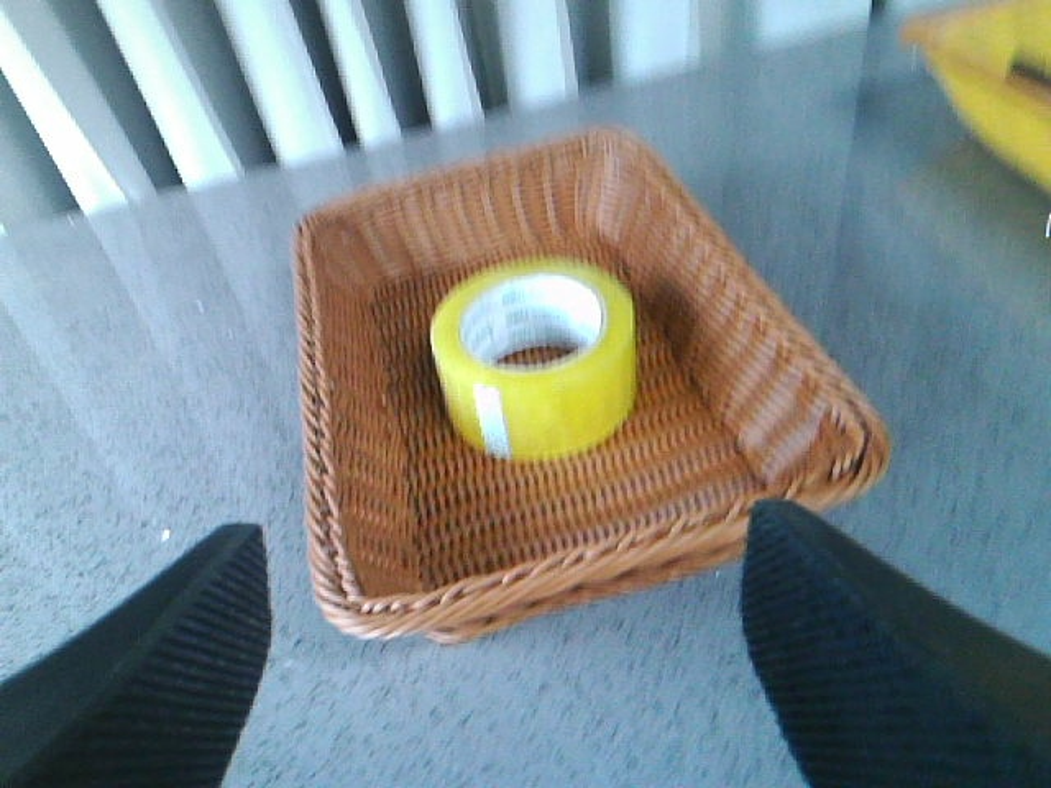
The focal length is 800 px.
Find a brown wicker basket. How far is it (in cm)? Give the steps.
Pixel: (444, 540)
Edge pixels: (305, 447), (782, 307)
Size in the image = sqrt((782 - 305)^2 + (447 - 307)^2) = 497 px
Physical size: about 23.9 cm
Depth = focal length * physical size / size in the image = 800 * 23.9 / 497 = 38.5 cm
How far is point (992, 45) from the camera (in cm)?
59.4
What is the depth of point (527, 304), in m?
0.462
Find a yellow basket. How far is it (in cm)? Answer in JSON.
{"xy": [976, 48], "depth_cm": 58.0}
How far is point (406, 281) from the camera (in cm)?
55.3
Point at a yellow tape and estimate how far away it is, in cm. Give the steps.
Pixel: (519, 411)
Edge pixels: (436, 358), (634, 358)
Size in the image = 634 - 436 = 198 px
Physical size: about 10.2 cm
Depth = focal length * physical size / size in the image = 800 * 10.2 / 198 = 41.2 cm
